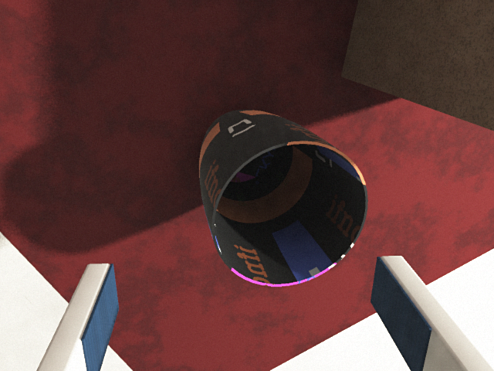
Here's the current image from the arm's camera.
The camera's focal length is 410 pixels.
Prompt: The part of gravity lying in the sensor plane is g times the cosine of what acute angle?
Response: about 62 degrees

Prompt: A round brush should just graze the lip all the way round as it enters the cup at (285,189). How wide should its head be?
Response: about 6.3 centimetres

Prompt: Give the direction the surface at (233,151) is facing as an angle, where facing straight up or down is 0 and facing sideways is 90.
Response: about 89 degrees

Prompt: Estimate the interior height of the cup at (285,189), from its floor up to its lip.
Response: about 9.0 centimetres

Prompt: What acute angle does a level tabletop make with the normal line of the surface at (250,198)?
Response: about 10 degrees

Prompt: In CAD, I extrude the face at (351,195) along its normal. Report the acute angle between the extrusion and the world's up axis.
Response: about 89 degrees

